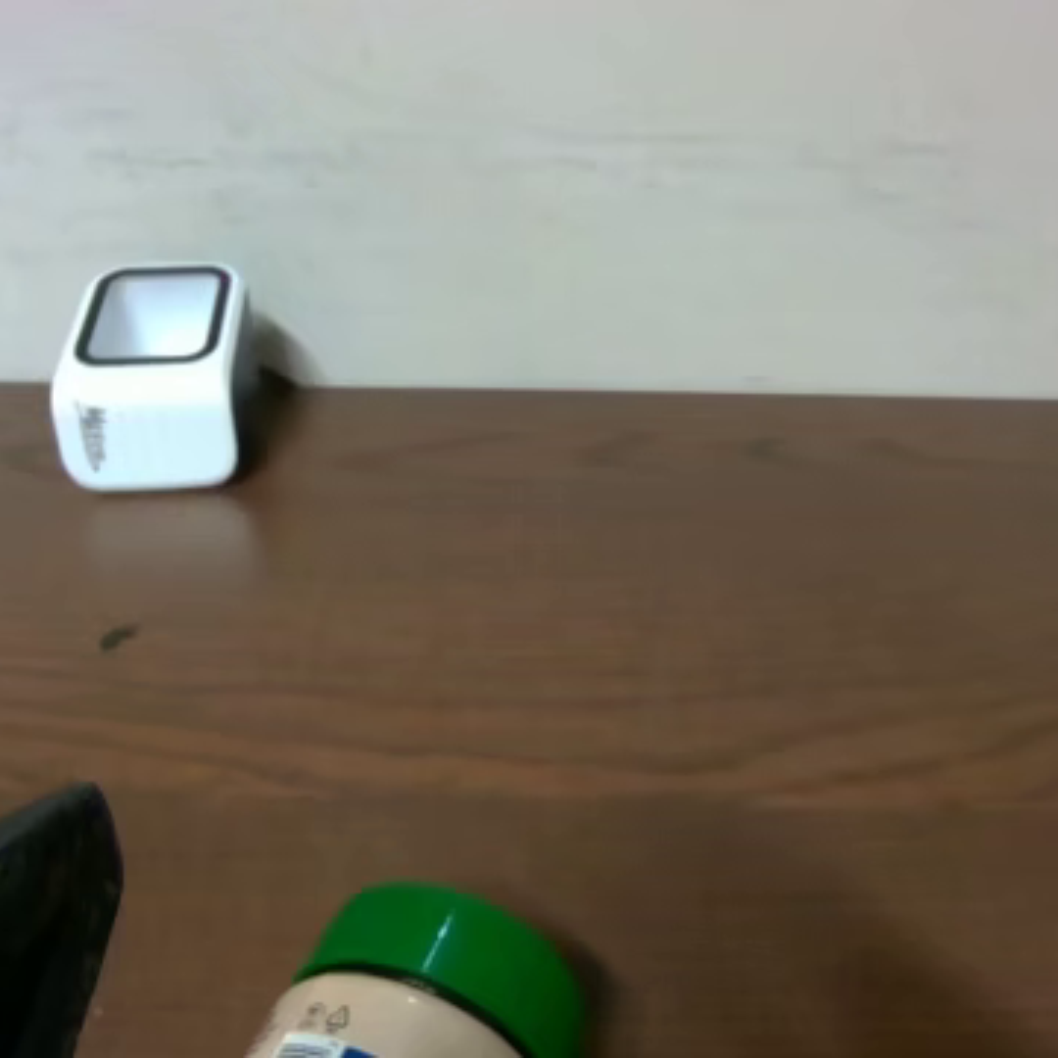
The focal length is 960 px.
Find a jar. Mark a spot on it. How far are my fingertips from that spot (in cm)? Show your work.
Where the fingertips would meet: pixel (585, 875), depth ≈ 9.5 cm
Jar: pixel (436, 980), depth ≈ 19.5 cm
Forward = object depth - fingertip depth = 19.5 - 9.5 = 10.0 cm
Right of the fingertips ≈ -3.1 cm
Down from the fingertips ≈ 5.9 cm
Total distance = √(forward² + right² + down²) = √(10.0² + (-3.1)² + 5.9²) = 12.0 cm
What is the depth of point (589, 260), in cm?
57.6
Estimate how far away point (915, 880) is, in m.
0.295
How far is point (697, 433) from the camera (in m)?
0.568
